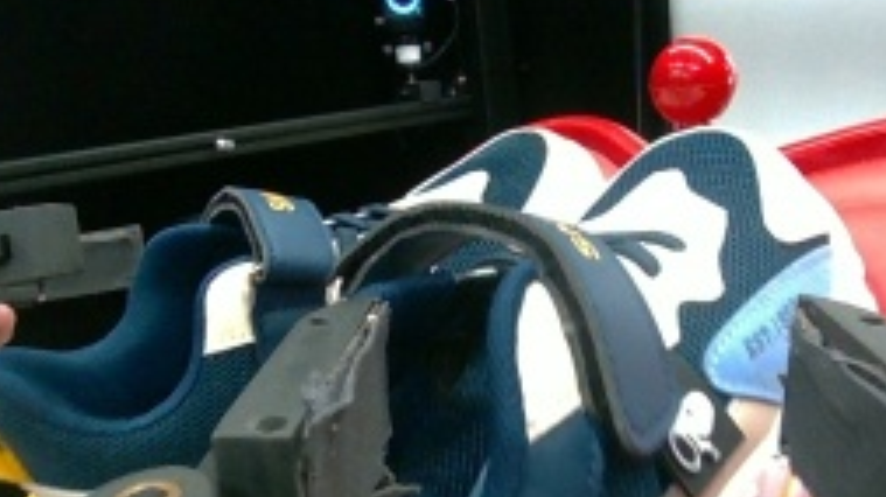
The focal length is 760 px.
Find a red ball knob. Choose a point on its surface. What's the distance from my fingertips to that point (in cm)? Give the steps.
Where the fingertips would meet: pixel (579, 351), depth ≈ 11.2 cm
Red ball knob: pixel (695, 75), depth ≈ 27.1 cm
Ahead = object depth − fingertip depth = 27.1 − 11.2 = 15.9 cm
Right of the fingertips ≈ 5.4 cm
Down from the fingertips ≈ -8.9 cm
Total distance = √(ahead² + right² + down²) = √(15.9² + 5.4² + (-8.9)²) = 19.0 cm
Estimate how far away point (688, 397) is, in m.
0.148
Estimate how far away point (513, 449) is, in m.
0.122
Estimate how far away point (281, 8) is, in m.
1.208
